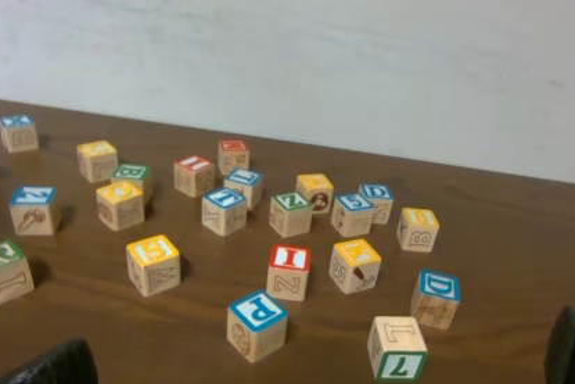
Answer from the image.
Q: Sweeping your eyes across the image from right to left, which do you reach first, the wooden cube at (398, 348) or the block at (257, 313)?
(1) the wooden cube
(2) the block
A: 1
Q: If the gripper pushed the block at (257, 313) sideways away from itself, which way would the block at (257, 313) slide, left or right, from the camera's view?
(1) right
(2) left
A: 2
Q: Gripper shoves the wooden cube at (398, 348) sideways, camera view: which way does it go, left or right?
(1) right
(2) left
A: 1
